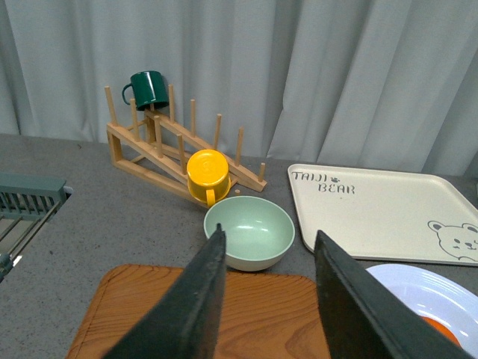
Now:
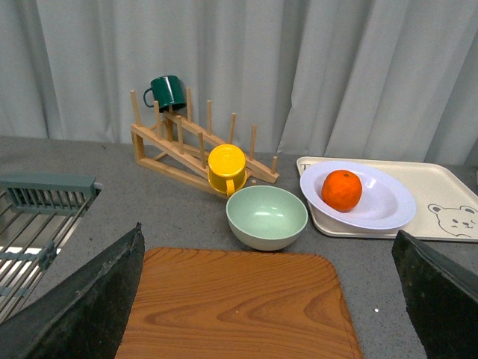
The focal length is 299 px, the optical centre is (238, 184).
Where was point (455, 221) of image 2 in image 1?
[457, 240]
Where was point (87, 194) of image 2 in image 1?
[56, 198]
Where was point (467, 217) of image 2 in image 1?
[469, 236]
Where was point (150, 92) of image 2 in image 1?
[130, 88]
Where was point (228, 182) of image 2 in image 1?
[208, 191]
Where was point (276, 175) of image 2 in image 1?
[264, 183]
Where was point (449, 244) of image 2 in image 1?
[450, 268]
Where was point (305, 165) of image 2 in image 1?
[297, 173]
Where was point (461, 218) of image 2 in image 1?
[463, 238]
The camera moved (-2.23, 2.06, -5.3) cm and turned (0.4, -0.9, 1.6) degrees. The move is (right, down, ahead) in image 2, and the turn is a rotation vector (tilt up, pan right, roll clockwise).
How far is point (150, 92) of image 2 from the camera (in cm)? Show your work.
In image 1: (130, 88)
Lens distortion: small
With the camera's turn undone = (130, 88) rotated by (-0.4, 0.9, -1.6) degrees = (133, 94)
Disparity in x = 133 - 150 = -17 px
Pixels from centre = 133 - 238 = -105 px
Depth = (focal length · move right - pixels from centre · move ahead) / disparity = (299 · (-2.23) - (-105) · (-5.3)) / (-17) = (-666.77 - 556.5) / (-17) = -1223.27 / (-17) = 72.0 cm
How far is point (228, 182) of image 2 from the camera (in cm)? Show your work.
In image 1: (208, 191)
Lens distortion: small
With the camera's turn undone = (208, 191) rotated by (-0.4, 0.9, -1.6) degrees = (213, 194)
Disparity in x = 213 - 228 = -15 px
Pixels from centre = 213 - 238 = -25 px
Depth = (focal length · move right - pixels from centre · move ahead) / disparity = (299 · (-2.23) - (-25) · (-5.3)) / (-15) = (-666.77 - 132.5) / (-15) = -799.27 / (-15) = 53.3 cm
